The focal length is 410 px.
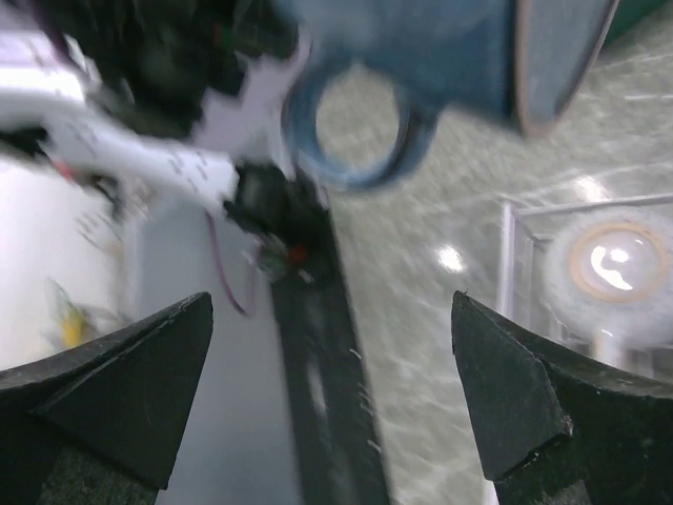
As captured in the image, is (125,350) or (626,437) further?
(125,350)

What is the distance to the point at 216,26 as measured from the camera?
0.16 metres

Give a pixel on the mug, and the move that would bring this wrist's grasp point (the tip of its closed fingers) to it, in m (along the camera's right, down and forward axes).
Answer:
[463, 46], offset (0.028, -0.058, -0.070)

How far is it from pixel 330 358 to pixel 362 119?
0.35 metres

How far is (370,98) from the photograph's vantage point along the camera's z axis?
63.1 centimetres

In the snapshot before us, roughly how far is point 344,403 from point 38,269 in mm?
2271

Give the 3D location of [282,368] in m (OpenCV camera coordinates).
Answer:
(-0.085, 0.160, 0.560)

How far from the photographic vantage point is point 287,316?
1.909ft

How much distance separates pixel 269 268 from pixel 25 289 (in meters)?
2.04

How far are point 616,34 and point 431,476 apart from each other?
1.608 ft

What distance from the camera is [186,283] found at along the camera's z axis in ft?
2.53

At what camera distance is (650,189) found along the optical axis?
14.60 inches

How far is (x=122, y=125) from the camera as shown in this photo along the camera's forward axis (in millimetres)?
291

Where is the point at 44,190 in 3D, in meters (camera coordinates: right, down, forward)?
(-1.682, -0.333, 2.289)

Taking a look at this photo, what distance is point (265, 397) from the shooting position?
564 mm

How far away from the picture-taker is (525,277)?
0.41 m

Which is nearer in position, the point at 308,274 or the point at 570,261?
the point at 570,261

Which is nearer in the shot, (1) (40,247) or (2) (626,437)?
(2) (626,437)
